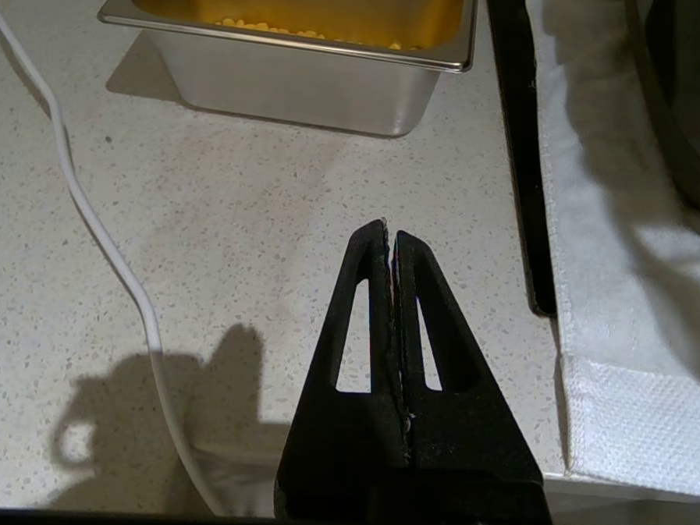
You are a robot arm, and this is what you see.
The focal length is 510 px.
How far does the camera sit from pixel (502, 289)? Round it.
Answer:
34cm.
Depth estimate for pixel (177, 300), please. Round it.
Answer:
32cm.
So how far away from us is pixel (271, 340) in this picture? Round it.
Answer:
31cm.
